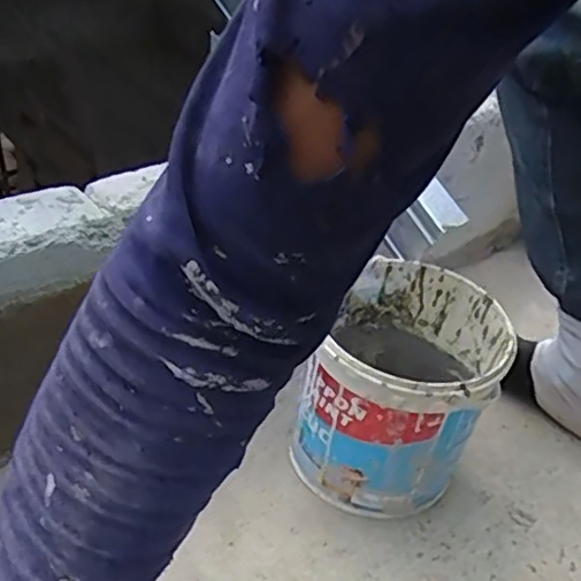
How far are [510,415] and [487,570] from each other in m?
0.219

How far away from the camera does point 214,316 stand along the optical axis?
258mm

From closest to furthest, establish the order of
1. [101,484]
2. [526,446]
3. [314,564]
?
[101,484], [314,564], [526,446]

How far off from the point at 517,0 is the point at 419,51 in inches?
1.27

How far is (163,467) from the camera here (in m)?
0.263

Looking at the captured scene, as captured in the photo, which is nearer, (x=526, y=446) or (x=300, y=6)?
(x=300, y=6)

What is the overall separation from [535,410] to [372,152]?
64.7 centimetres

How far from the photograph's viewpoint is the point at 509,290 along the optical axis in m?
0.967

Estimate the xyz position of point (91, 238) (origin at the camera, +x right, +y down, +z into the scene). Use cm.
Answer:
(-17.9, -4.4, 59.4)

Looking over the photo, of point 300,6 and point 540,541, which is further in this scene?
point 540,541

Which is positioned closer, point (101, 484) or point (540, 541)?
point (101, 484)

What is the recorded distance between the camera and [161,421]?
0.259m

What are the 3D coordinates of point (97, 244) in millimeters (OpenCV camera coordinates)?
(-175, -40, 598)

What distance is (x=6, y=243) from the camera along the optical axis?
0.554 meters

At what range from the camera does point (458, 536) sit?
642mm

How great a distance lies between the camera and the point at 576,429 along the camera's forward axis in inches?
30.35

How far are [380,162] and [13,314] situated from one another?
43.6cm

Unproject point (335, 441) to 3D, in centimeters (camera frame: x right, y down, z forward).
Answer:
(4.1, 14.2, 61.1)

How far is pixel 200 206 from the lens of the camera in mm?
247

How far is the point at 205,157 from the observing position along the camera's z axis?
9.73 inches

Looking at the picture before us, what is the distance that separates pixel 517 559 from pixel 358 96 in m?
0.563

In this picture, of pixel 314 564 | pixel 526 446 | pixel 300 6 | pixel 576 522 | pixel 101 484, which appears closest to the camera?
pixel 300 6

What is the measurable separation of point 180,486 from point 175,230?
0.353 ft
